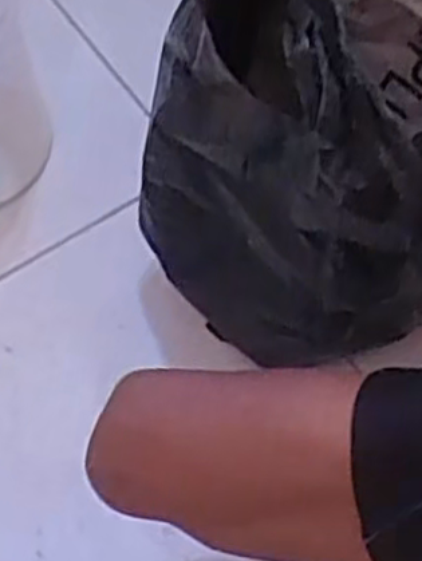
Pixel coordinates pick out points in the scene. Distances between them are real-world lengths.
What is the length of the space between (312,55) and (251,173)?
0.563ft

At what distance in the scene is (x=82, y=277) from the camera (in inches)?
36.82

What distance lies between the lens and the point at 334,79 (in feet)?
1.762

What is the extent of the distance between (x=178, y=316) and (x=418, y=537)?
409mm

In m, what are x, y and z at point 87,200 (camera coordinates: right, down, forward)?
(-0.124, -0.080, 0.987)

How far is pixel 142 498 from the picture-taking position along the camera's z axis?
586mm

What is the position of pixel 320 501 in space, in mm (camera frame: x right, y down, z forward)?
(65, 132, 555)

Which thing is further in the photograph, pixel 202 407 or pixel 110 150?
pixel 110 150

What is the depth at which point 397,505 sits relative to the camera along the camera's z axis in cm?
54.1

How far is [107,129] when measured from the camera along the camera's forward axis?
1003mm

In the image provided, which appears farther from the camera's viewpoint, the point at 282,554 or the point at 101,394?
the point at 101,394

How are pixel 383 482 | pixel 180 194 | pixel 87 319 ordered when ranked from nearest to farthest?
pixel 383 482 < pixel 180 194 < pixel 87 319

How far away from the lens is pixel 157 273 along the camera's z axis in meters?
0.911

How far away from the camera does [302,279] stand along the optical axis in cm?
75.1

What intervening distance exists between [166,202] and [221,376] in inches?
10.43

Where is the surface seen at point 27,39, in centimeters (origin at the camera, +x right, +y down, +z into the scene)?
(-18.2, -24.0, 99.6)

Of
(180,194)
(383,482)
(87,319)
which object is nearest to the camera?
(383,482)

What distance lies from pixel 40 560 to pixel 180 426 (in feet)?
0.988

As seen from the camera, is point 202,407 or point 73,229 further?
point 73,229

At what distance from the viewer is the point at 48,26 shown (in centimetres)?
107.5

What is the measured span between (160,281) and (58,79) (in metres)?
0.248

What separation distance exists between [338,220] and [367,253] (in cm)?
7.4

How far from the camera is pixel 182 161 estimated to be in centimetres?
78.0
